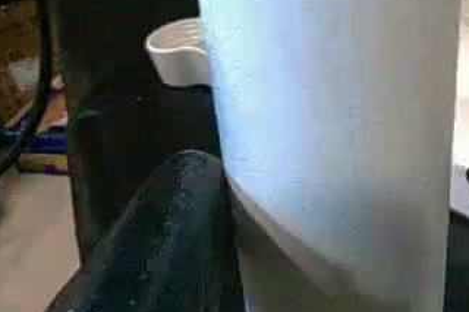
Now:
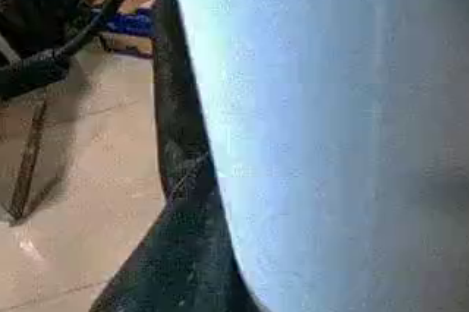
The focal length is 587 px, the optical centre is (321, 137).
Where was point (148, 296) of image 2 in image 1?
on the gripper
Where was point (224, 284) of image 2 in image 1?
on the gripper
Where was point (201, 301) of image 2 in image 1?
on the gripper
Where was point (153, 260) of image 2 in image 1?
on the gripper
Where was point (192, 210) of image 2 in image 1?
on the gripper
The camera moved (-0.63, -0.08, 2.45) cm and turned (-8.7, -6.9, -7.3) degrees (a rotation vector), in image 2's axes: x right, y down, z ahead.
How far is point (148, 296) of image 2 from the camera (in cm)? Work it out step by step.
Same point in image 1: it moves with the camera, so can't triangulate
Depth by eye: about 6.2 cm
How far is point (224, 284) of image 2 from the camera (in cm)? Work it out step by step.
Same point in image 1: it moves with the camera, so can't triangulate
Depth by eye: about 6.7 cm
